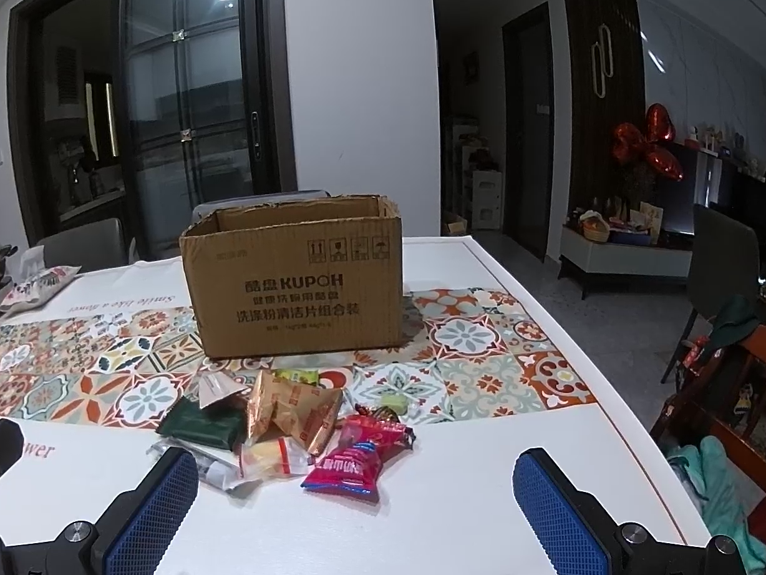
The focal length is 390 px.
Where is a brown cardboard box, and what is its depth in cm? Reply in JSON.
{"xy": [299, 276], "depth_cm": 39.2}
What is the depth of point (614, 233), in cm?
196.3
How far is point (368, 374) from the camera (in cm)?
40.6
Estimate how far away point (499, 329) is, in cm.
47.2
